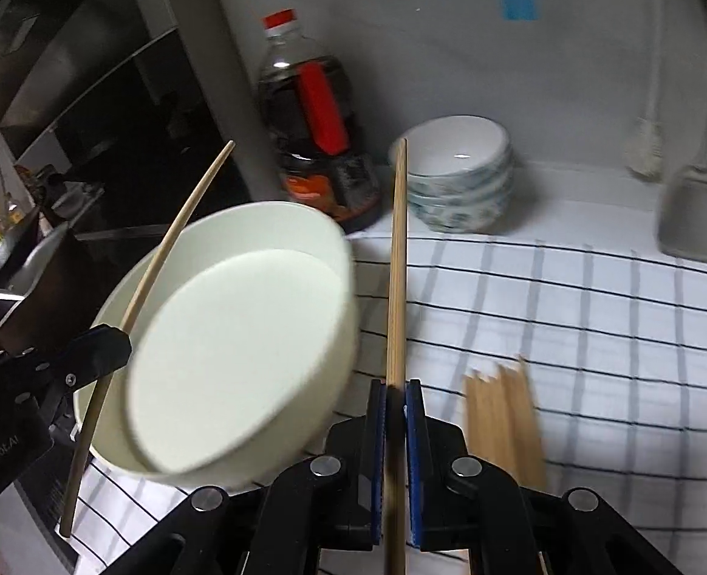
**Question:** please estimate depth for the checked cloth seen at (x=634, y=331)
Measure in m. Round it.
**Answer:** 0.25 m

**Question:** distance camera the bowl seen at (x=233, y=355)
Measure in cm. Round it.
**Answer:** 32 cm

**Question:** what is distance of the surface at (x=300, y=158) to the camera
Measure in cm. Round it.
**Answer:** 37 cm

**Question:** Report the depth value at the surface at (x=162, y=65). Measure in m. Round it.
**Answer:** 0.35 m

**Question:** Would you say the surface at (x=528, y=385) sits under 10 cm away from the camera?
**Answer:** No

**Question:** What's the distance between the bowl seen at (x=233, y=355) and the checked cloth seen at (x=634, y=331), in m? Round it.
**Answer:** 0.35 m

